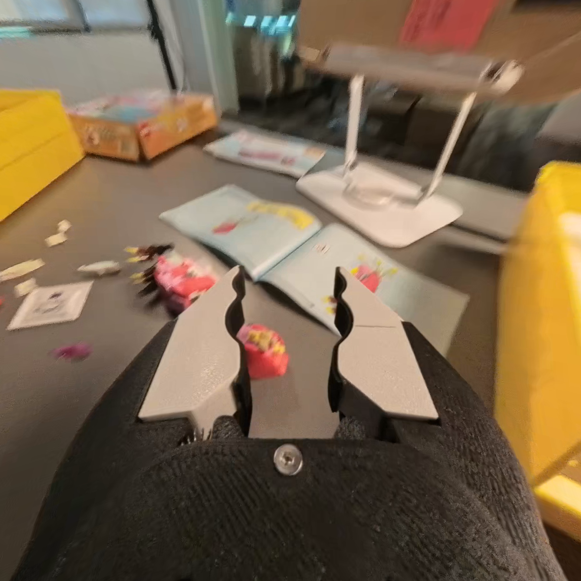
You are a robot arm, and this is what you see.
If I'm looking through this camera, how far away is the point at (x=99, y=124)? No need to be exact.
0.45 meters
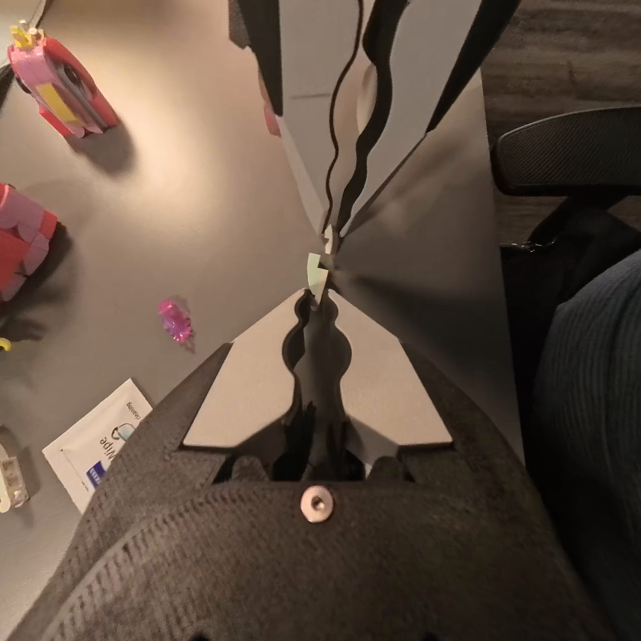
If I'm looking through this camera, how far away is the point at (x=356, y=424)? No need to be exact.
0.07 meters
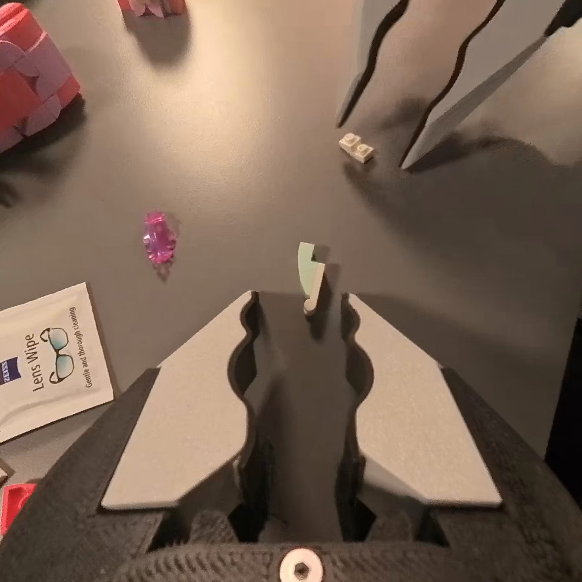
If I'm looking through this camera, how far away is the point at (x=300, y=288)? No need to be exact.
0.16 meters
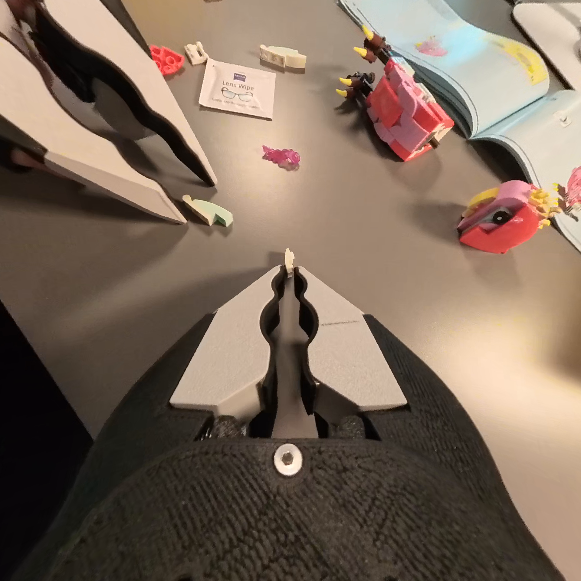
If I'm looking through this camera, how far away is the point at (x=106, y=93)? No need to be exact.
0.14 meters
